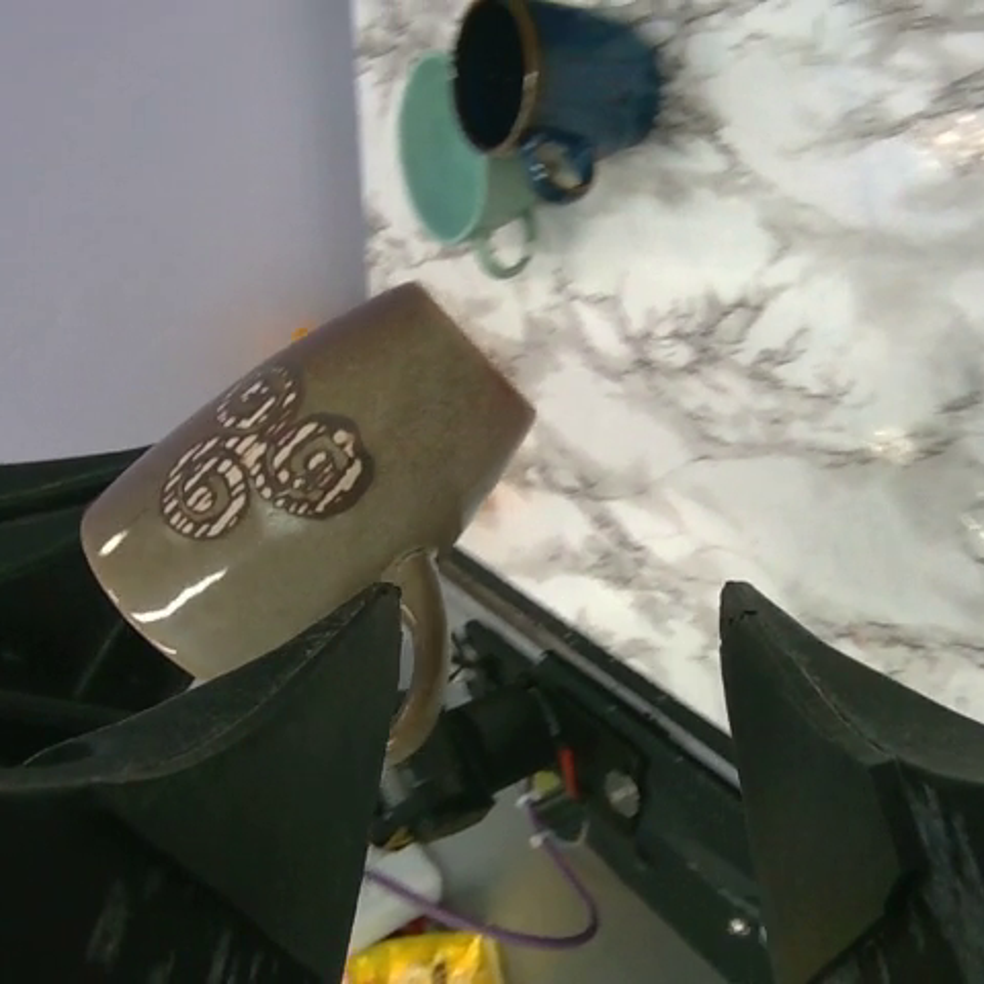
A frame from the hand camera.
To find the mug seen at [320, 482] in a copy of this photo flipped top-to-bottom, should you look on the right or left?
left

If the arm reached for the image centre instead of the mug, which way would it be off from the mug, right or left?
right

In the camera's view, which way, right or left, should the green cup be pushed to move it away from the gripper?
left

